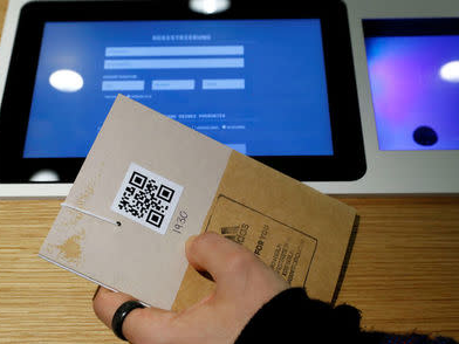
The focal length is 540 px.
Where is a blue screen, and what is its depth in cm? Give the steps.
Location: (185, 82)
Endpoints: (35, 82), (326, 84)
Apparent size = √((326 − 35)² + (84 − 82)²) = 291 px
Physical size ≈ 20.5 cm
Depth = focal length × physical size ÷ apparent size = 540 × 20.5 ÷ 291 = 38.0 cm
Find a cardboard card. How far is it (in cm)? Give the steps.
Location: (185, 203)
Endpoints: (68, 195), (349, 235)
Apparent size = √((349 − 68)² + (235 − 195)²) = 284 px
Physical size ≈ 16.3 cm
Depth = focal length × physical size ÷ apparent size = 540 × 16.3 ÷ 284 = 31.0 cm
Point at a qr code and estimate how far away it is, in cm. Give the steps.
Location: (146, 198)
Endpoints: (123, 183), (172, 214)
Apparent size = √((172 − 123)² + (214 − 183)²) = 58 px
Physical size ≈ 3.3 cm
Depth = focal length × physical size ÷ apparent size = 540 × 3.3 ÷ 58 = 30.7 cm
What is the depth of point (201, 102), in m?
0.378
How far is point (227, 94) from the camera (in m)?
0.380
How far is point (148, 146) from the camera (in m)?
0.316
